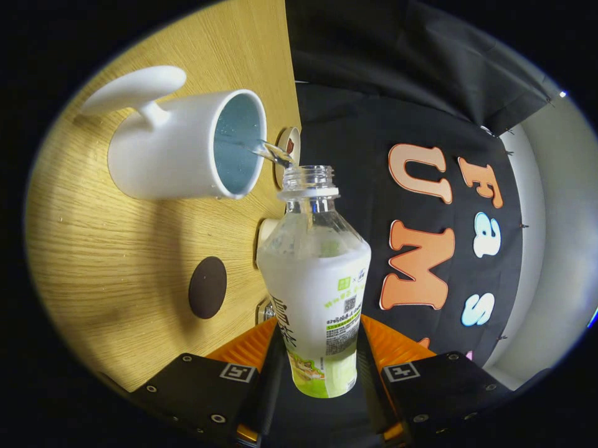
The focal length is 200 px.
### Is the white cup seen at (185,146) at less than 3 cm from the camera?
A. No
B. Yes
A

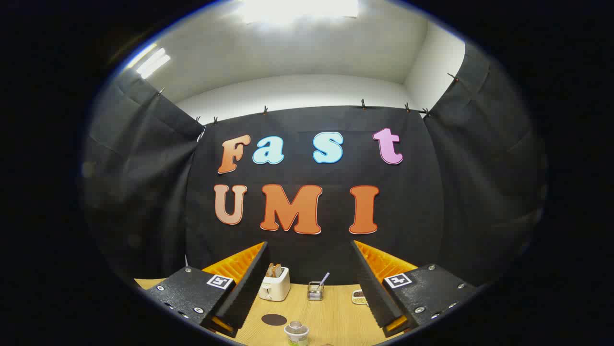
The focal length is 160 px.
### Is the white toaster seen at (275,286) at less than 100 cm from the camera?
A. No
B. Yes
B

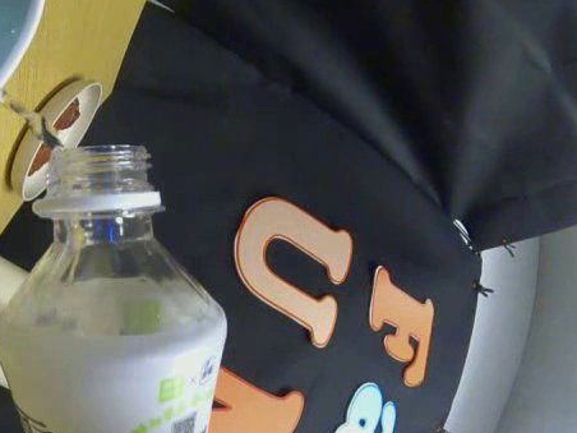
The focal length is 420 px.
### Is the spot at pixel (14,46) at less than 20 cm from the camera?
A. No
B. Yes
B

